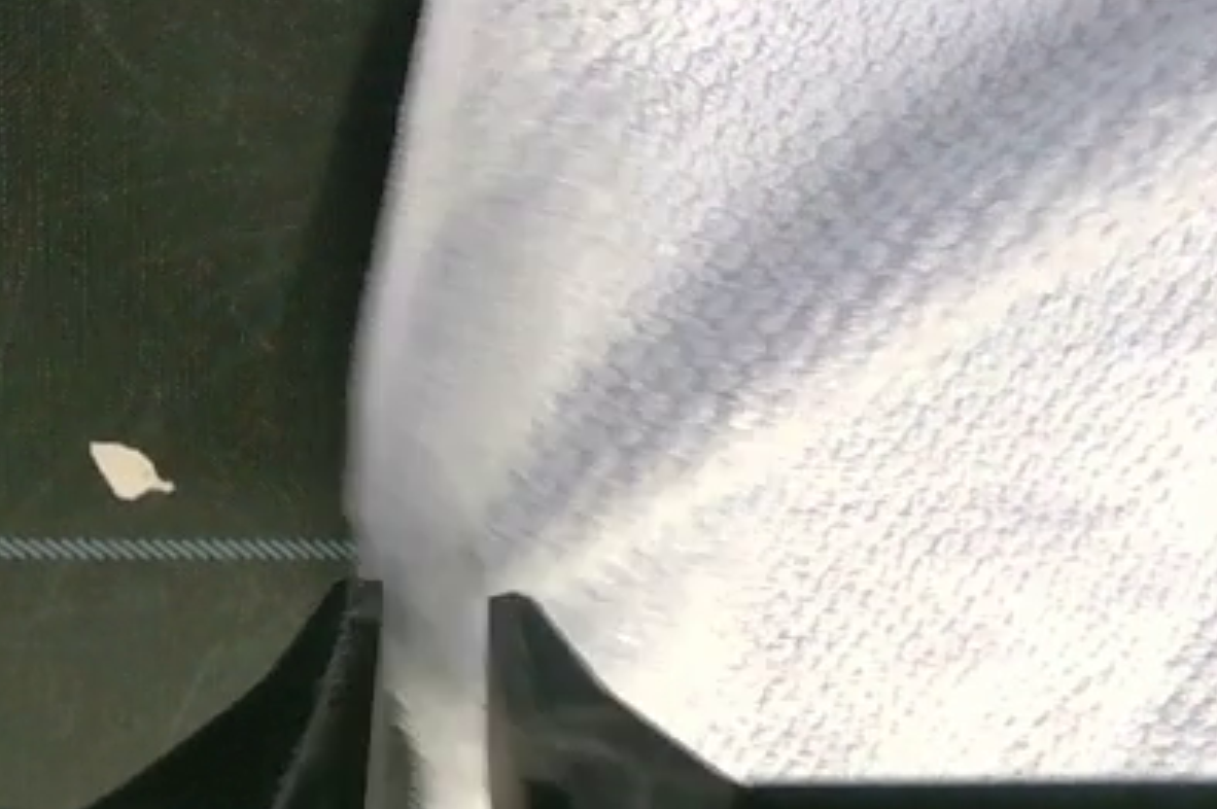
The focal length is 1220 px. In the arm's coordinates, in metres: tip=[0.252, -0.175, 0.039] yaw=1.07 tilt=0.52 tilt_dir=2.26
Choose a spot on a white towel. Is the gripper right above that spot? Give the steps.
White towel: pixel (906, 304)
Spot straight below the gripper: (398, 537)
Error right in the picture: about 0.069 m
Error up in the picture: about 0.032 m
Picture right, in the arm's axes = (cos(yaw), sin(yaw)) = (cos(1.07), sin(1.07)) = (0.480, 0.877)
Picture up, in the arm's axes = (-sin(yaw), cos(yaw)) = (-0.877, 0.480)
Move = error right * picture right + error up * picture up = 0.069 * (0.480, 0.877) + 0.032 * (-0.877, 0.480) = (0.005, 0.076) m
Goal = tip + move = (0.252, -0.175) + (0.005, 0.076) = (0.257, -0.099) m
Length of the move = sqrt(0.005^2 + 0.076^2) = 0.076 m
Lined up (within 0.02 m)? 0.076 >= 0.02, so no
